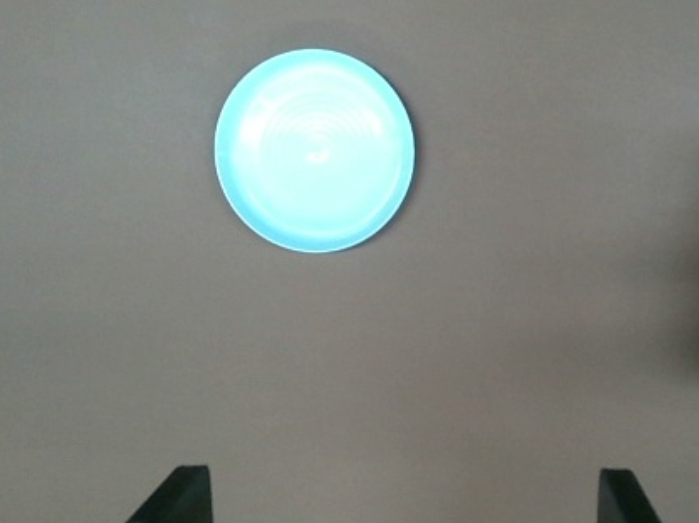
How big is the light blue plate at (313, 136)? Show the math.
Real span ~ 18.5 cm
Opposite edges: (314, 49), (314, 251)
Apparent span = 251 - 49 = 202 px
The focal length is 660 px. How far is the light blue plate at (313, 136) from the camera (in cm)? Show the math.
Distance from the camera = focal length * real span / apparent span = 660 * 18.5 / 202 = 60.4 cm
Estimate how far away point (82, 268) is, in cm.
63.9
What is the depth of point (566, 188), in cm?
61.8
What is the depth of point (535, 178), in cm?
61.8
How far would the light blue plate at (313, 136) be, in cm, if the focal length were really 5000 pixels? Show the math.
Distance from the camera = focal length * real span / apparent span = 5000 * 18.5 / 202 = 457.9 cm
